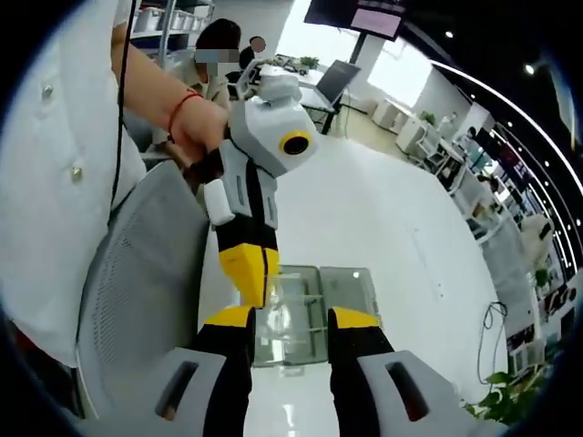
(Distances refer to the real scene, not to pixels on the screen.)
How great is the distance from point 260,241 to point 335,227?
0.32 meters

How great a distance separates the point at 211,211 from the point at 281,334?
240 millimetres

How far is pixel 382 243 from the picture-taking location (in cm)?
45.7

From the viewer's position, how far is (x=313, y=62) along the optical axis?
88.47 inches

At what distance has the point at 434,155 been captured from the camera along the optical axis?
8.658ft

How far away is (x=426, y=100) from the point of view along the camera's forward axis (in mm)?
3555

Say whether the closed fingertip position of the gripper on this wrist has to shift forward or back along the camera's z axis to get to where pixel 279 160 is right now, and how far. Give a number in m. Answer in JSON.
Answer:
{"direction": "forward", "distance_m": 0.045}

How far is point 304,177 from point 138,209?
0.43 meters

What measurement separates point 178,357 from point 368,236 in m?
0.47

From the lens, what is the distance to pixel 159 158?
2.242 ft

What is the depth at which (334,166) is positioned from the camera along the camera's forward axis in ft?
2.05

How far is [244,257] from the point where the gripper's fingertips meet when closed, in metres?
0.05

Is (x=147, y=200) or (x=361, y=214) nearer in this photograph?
(x=147, y=200)

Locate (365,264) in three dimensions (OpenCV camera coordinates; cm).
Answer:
(16.5, 9.5, 40.3)

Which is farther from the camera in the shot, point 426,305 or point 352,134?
point 352,134

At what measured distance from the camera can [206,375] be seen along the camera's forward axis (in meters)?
0.04

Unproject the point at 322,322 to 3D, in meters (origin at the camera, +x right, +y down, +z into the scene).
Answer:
(0.048, 0.157, 0.269)

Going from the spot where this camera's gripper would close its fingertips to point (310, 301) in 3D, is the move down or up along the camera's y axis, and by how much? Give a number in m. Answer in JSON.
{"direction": "down", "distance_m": 0.076}

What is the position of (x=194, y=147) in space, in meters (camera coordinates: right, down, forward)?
(-0.101, -0.077, 0.170)

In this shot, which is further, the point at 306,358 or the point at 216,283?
the point at 216,283

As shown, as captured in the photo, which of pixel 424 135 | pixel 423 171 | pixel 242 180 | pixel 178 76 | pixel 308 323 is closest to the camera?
pixel 242 180

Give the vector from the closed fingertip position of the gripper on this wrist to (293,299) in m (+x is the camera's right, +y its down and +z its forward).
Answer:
(-0.001, 0.073, 0.190)

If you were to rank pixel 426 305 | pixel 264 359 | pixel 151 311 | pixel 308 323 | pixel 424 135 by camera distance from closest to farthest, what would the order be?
pixel 151 311
pixel 264 359
pixel 308 323
pixel 426 305
pixel 424 135

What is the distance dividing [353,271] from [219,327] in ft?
1.03

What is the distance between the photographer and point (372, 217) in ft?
1.68

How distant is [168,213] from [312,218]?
30.7cm

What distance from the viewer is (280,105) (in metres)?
0.14
